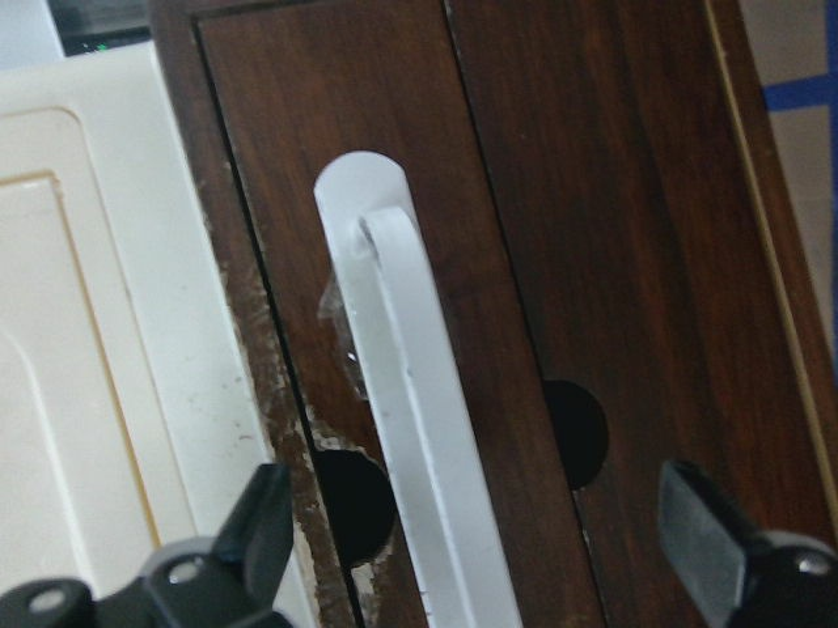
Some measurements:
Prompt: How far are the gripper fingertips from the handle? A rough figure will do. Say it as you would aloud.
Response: Two inches.

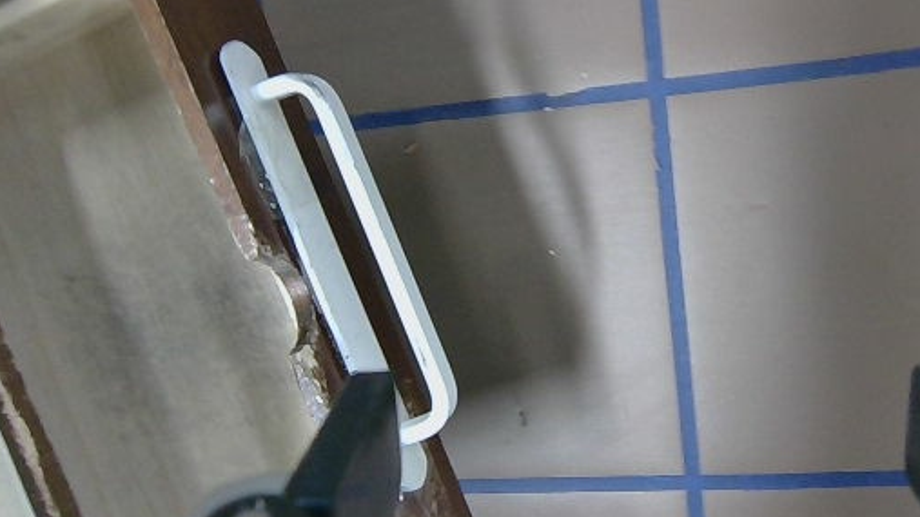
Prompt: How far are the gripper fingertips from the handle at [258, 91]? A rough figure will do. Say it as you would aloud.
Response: Ten inches.

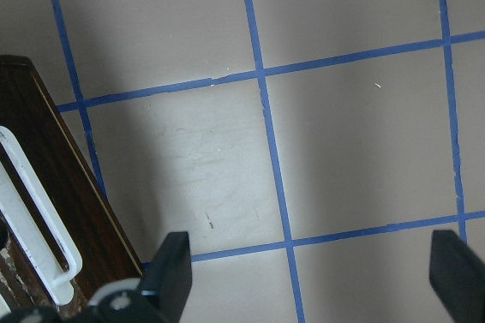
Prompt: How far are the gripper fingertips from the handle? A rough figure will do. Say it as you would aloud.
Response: Thirteen inches.

